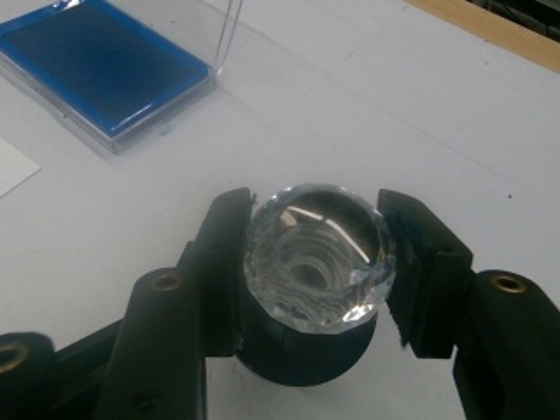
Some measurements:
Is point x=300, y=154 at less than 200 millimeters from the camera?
No
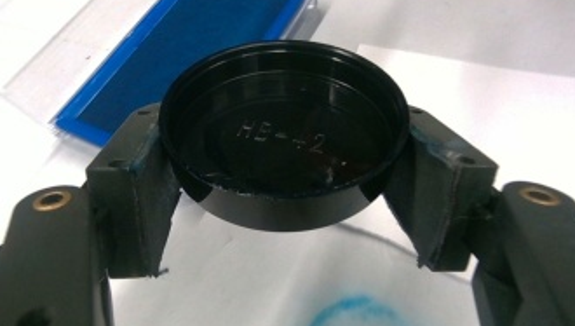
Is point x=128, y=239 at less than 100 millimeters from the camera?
Yes
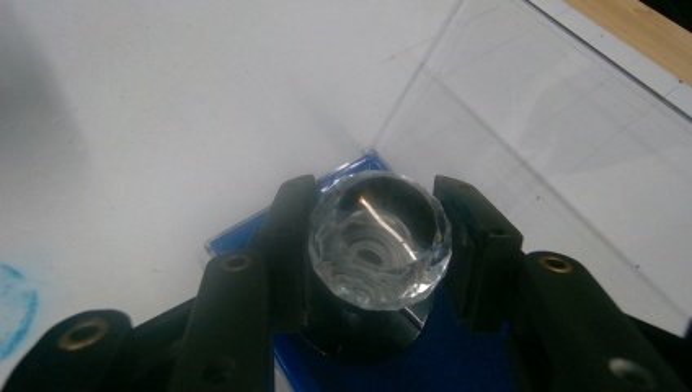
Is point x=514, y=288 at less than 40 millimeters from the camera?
No
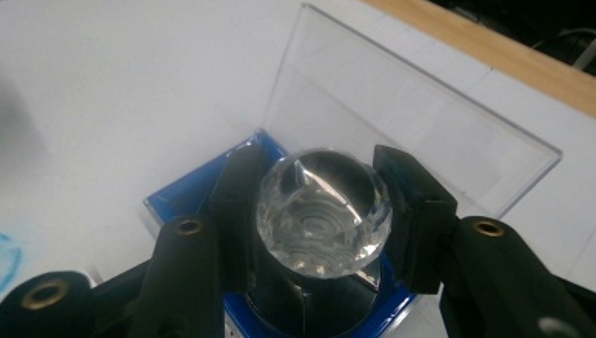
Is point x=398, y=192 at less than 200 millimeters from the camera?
Yes
